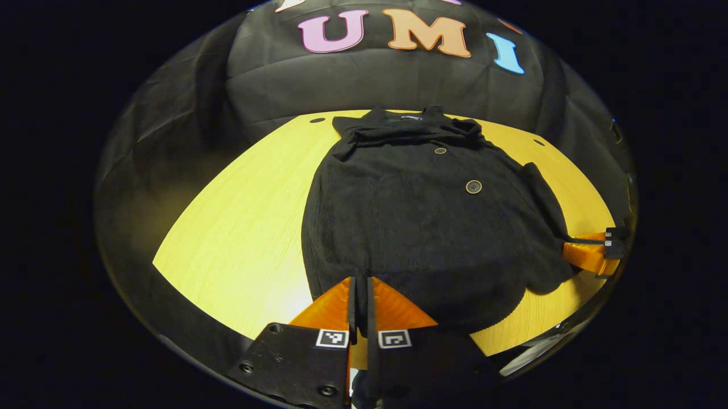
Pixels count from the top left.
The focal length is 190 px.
Straight-line distance, point (342, 276) to point (350, 190)?
a) 124 mm b) 179 mm c) 257 mm
a
distance from camera to point (442, 222)?
a) 183 mm b) 372 mm
a
What's the distance between point (407, 157) and point (288, 108)?
a) 1381 mm b) 157 mm c) 670 mm d) 325 mm
c
